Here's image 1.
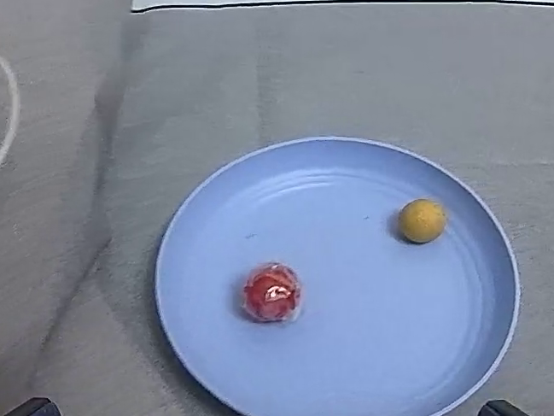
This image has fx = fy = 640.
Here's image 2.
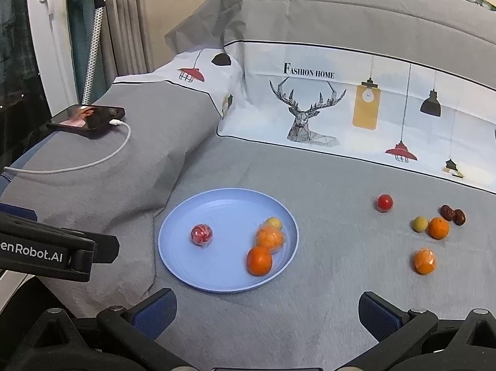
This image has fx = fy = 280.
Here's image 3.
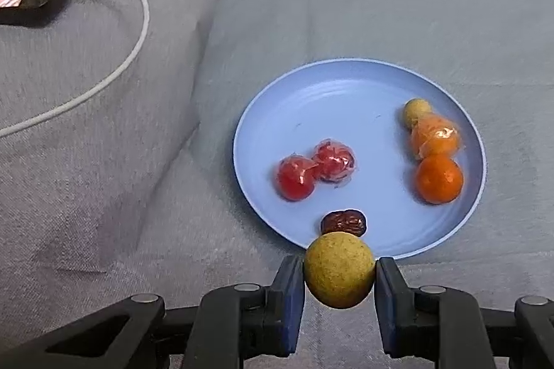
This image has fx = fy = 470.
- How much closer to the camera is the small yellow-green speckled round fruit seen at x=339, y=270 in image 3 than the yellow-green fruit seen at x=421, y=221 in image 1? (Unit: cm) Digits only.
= 23
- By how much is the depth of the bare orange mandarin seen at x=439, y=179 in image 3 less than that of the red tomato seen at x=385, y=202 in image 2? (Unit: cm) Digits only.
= 11
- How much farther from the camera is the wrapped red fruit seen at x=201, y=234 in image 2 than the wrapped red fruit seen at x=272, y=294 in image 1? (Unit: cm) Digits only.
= 5
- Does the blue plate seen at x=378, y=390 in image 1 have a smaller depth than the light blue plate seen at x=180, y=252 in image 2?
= Yes.
